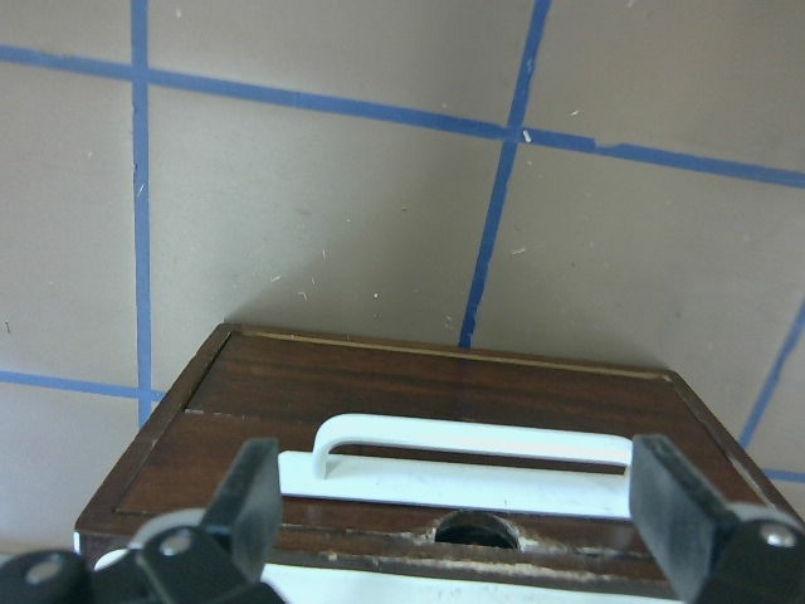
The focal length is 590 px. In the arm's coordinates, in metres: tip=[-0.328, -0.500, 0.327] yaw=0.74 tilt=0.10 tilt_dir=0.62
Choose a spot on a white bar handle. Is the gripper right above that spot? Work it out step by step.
White bar handle: at (350, 428)
Where the gripper would land: (397, 266)
Error right in the picture ≈ -0.033 m
Error up in the picture ≈ -0.052 m
Picture right, in the arm's axes = (cos(yaw), sin(yaw)) = (cos(0.74), sin(0.74)) = (0.738, 0.674)
Picture up, in the arm's axes = (-sin(yaw), cos(yaw)) = (-0.674, 0.738)
Move = error right * picture right + error up * picture up = -0.033 * (0.738, 0.674) + (-0.052) * (-0.674, 0.738) = (0.011, -0.061) m
Target = tip + move = (-0.328, -0.500) + (0.011, -0.061) = (-0.317, -0.561) m
Length of the move = sqrt(0.011^2 + (-0.061)^2) = 0.062 m
Lined up (within 0.02 m)? 0.062 >= 0.02, so no
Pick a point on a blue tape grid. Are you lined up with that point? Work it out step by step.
Blue tape grid: at (138, 72)
Where the gripper would land: (397, 266)
Error right in the picture ≈ -0.174 m
Error up in the picture ≈ 0.141 m
Picture right, in the arm's axes = (cos(yaw), sin(yaw)) = (cos(0.74), sin(0.74)) = (0.738, 0.674)
Picture up, in the arm's axes = (-sin(yaw), cos(yaw)) = (-0.674, 0.738)
Move = error right * picture right + error up * picture up = -0.174 * (0.738, 0.674) + 0.141 * (-0.674, 0.738) = (-0.223, -0.013) m
Target = tip + move = (-0.328, -0.500) + (-0.223, -0.013) = (-0.551, -0.513) m
Length of the move = sqrt((-0.223)^2 + (-0.013)^2) = 0.223 m
Lined up (within 0.02 m)? 0.223 >= 0.02, so no
